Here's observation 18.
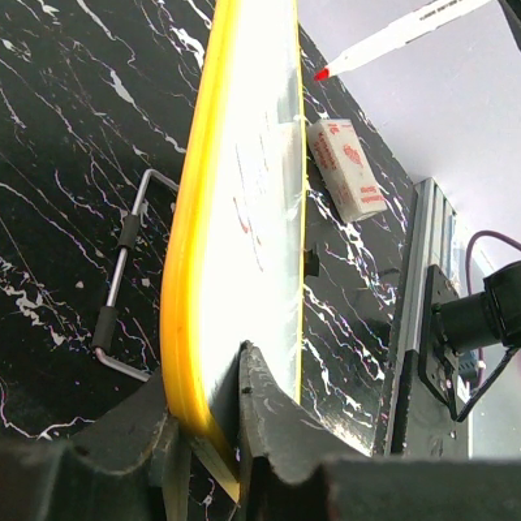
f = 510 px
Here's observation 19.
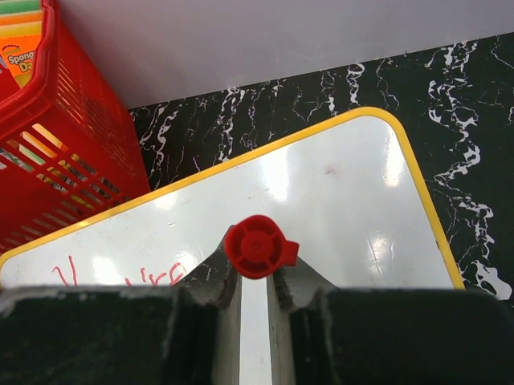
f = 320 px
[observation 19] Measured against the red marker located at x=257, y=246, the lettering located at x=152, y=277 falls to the left in the image.
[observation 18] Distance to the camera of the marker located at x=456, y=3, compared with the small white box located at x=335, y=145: closer.
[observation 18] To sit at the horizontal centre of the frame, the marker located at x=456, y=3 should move left.
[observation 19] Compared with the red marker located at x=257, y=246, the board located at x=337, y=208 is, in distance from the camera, farther.
